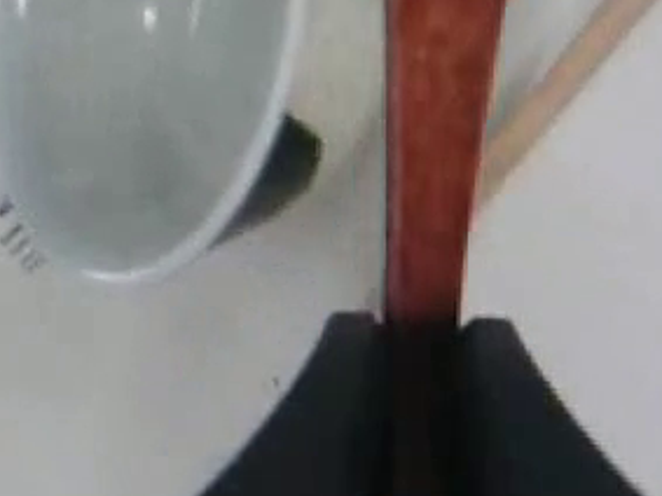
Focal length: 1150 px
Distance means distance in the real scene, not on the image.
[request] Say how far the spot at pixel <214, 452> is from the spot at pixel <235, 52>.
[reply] approx. 0.107 metres
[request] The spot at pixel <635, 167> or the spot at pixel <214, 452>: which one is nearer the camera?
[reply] the spot at pixel <635, 167>
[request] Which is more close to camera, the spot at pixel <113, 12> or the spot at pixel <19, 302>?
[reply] the spot at pixel <113, 12>
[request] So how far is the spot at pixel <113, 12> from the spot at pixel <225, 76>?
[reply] approx. 0.036 metres
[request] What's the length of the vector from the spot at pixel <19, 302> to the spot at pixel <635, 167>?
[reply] approx. 0.247 metres
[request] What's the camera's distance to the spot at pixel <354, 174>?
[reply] approx. 0.277 metres
